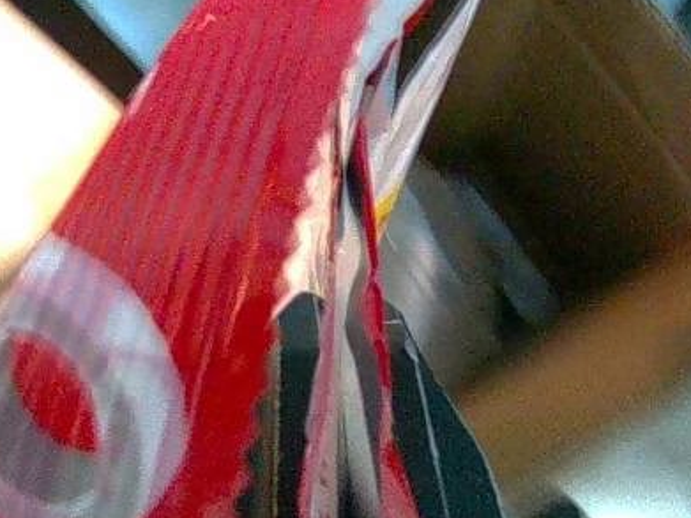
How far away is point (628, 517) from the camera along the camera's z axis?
2.266ft

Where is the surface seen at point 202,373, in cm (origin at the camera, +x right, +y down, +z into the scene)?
(-1.5, 1.2, 7.6)

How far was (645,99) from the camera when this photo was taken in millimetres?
403

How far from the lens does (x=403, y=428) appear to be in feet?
0.254

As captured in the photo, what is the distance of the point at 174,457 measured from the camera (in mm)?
72

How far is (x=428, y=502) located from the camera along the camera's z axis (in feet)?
0.229

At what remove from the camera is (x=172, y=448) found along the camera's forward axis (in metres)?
0.072

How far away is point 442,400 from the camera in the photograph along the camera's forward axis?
0.261 feet

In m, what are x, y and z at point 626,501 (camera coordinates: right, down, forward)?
(0.258, 0.224, 0.694)

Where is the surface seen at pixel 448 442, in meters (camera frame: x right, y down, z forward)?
(0.010, 0.019, 0.075)

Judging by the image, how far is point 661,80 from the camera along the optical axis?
38.3cm

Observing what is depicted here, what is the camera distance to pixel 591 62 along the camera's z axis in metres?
0.430
